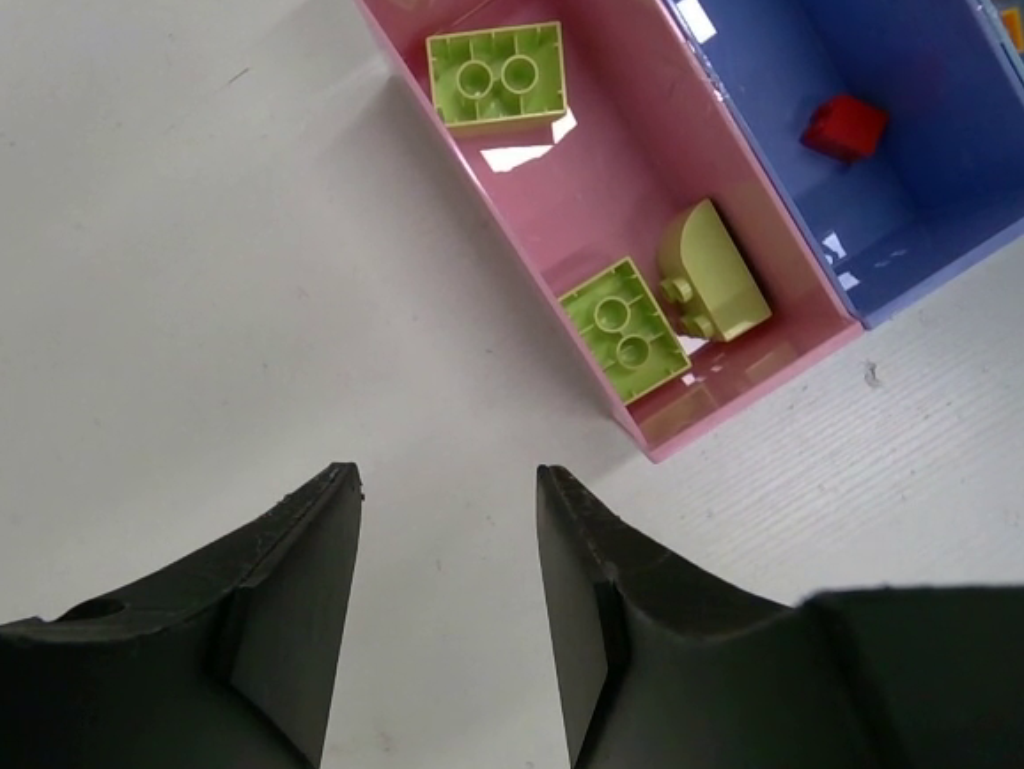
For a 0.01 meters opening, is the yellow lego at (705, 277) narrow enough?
no

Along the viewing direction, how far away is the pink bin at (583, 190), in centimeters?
about 26.9 centimeters

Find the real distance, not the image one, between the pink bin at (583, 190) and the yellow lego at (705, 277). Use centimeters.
about 6.1 centimeters

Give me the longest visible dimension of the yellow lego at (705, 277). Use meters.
about 0.047 meters

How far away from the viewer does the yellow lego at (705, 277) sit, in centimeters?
about 24.2 centimeters

